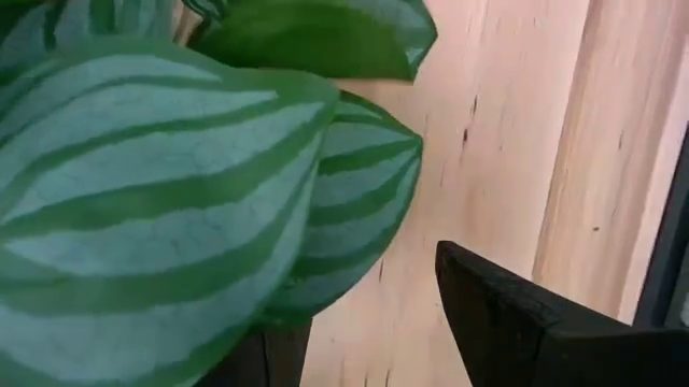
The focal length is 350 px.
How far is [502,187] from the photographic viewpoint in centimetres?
16.7

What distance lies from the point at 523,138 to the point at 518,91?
0.071 ft

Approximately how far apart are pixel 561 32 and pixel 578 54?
1.3cm

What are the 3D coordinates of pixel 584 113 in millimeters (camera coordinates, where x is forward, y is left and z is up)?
(159, -109, 39)

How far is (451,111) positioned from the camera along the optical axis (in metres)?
0.163

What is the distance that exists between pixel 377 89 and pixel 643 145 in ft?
0.413

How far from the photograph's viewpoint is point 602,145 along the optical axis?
0.528 ft

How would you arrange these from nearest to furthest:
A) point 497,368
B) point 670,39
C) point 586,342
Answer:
point 586,342
point 497,368
point 670,39

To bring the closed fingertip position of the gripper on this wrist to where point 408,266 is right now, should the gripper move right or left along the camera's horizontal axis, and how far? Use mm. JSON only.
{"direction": "right", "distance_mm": 21}

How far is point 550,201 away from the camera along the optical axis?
0.547 feet

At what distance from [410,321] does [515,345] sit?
0.398 feet

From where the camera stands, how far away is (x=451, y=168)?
0.549ft

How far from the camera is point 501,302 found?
0.229 feet

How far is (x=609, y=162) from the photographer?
0.162 meters

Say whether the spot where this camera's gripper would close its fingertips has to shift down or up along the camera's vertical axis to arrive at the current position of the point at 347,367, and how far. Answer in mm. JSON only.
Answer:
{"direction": "down", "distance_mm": 73}

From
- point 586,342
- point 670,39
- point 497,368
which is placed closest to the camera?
point 586,342

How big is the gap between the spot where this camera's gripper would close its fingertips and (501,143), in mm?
94

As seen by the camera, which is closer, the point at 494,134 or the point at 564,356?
the point at 564,356

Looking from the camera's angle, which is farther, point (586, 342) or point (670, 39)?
point (670, 39)

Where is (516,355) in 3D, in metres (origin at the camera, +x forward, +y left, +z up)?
(0.065, -0.032, -0.030)

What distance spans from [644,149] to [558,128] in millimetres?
41

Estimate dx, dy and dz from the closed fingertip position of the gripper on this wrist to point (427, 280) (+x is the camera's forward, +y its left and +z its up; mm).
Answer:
(67, -31, -23)

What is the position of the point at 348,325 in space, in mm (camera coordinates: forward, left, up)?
(183, 0, -68)

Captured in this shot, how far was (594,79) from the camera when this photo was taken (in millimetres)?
157

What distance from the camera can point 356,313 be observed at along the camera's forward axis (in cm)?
18.2

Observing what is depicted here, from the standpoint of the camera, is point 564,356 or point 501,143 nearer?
point 564,356

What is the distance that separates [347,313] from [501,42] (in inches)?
5.94
